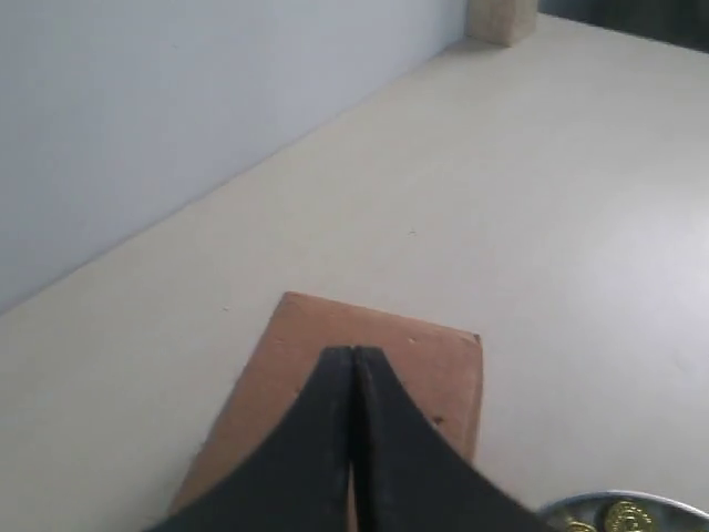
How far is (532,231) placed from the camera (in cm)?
55.6

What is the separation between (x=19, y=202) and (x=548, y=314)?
471 millimetres

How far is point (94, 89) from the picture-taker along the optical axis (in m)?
0.48

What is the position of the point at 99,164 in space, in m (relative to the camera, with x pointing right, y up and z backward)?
(-0.239, 0.072, -0.518)

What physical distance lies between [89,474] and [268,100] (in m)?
0.42

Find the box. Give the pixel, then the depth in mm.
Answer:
[414, 349], 331 mm

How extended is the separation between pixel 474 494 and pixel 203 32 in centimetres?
54.5

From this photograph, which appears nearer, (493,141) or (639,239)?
(639,239)

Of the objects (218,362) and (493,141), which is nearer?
(218,362)

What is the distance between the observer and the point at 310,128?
710 mm

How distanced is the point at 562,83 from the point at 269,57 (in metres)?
0.42

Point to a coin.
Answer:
[628,517]

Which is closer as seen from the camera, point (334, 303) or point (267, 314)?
point (334, 303)

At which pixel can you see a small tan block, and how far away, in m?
[501,19], 0.825 m

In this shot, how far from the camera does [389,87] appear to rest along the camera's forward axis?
2.643 ft

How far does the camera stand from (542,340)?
0.46m

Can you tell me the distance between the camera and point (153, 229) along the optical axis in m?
0.61

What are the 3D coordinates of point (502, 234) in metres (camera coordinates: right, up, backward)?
(0.153, 0.007, -0.556)

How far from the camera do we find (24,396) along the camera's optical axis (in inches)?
18.05

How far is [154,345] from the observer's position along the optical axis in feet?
1.60
